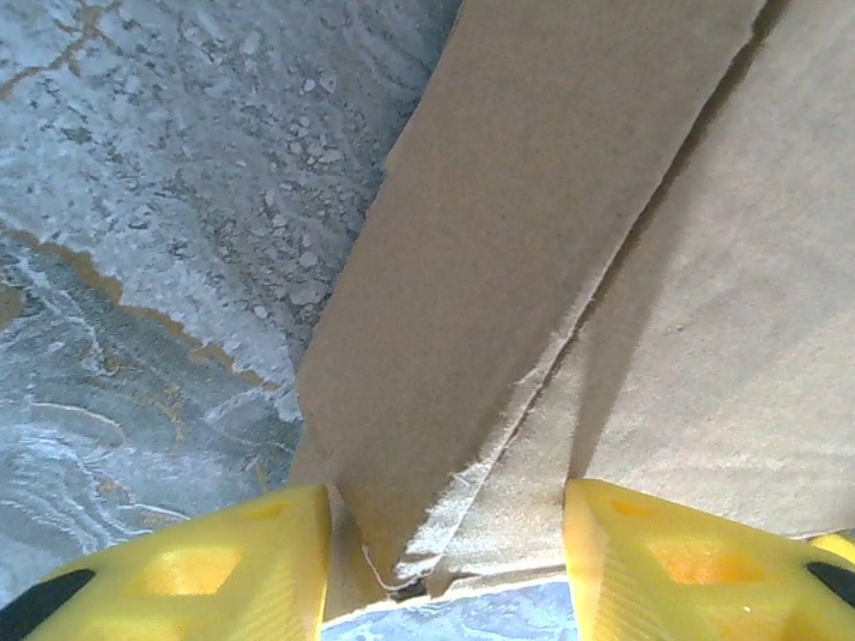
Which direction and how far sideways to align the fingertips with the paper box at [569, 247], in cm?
1.6 centimeters to the right
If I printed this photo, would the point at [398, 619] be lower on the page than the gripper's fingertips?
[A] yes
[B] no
[A] yes
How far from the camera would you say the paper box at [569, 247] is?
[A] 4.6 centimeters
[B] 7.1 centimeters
[B] 7.1 centimeters
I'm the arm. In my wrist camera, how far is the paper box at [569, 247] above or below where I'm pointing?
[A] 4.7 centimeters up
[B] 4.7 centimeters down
[A] 4.7 centimeters up
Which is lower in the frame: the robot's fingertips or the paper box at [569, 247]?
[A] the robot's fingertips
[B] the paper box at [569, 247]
[A] the robot's fingertips
